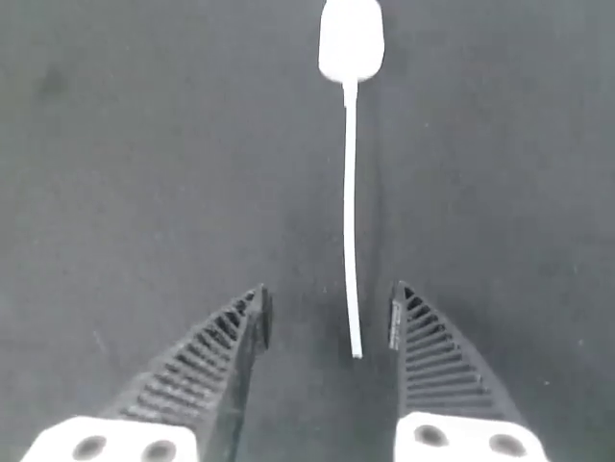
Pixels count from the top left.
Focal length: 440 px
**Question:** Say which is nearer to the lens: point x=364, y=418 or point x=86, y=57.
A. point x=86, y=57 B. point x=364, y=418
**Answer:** B

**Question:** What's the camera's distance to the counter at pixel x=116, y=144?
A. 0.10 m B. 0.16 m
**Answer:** B

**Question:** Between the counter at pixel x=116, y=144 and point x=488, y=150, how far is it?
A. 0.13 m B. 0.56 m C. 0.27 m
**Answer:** A

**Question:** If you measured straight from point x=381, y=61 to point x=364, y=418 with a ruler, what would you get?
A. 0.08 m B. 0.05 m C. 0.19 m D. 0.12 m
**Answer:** D

